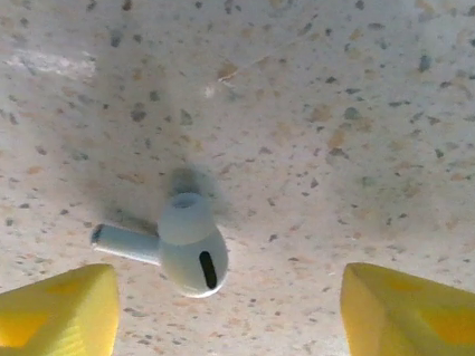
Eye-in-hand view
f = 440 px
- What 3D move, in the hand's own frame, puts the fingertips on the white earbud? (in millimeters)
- left 8 millimetres, up 5 millimetres and forward 5 millimetres
